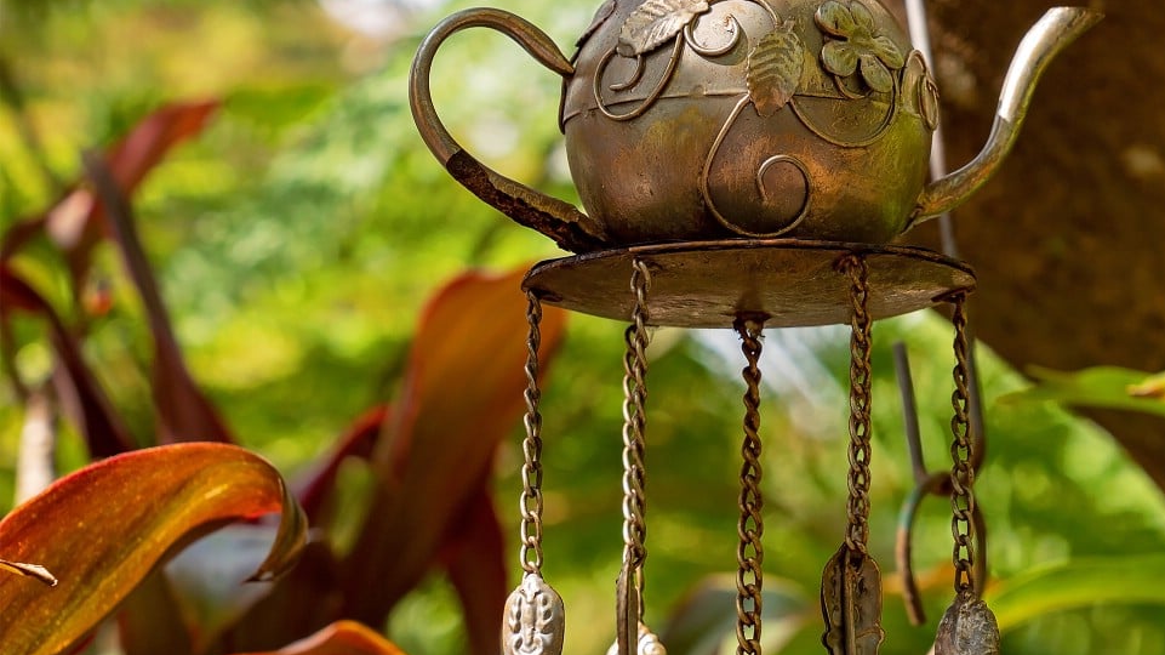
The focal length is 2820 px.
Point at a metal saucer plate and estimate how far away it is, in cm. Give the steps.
Location: (748, 282)
Opposite edges: (526, 282), (971, 278)
Apparent span = sqrt((971 - 526)**2 + (282 - 278)**2) = 445 px
Real span ~ 10.1 cm
Distance = focal length * real span / apparent span = 2820 * 10.1 / 445 = 64.0 cm
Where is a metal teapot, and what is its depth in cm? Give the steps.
Location: (744, 84)
Opposite edges: (417, 109), (1091, 18)
Apparent span = sqrt((1091 - 417)**2 + (109 - 18)**2) = 680 px
Real span ~ 15.2 cm
Distance = focal length * real span / apparent span = 2820 * 15.2 / 680 = 63.0 cm
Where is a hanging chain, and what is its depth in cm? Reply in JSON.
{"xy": [751, 557], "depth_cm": 71.5}
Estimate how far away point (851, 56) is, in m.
0.63
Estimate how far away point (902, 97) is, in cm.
63.6
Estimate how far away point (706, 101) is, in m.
0.62
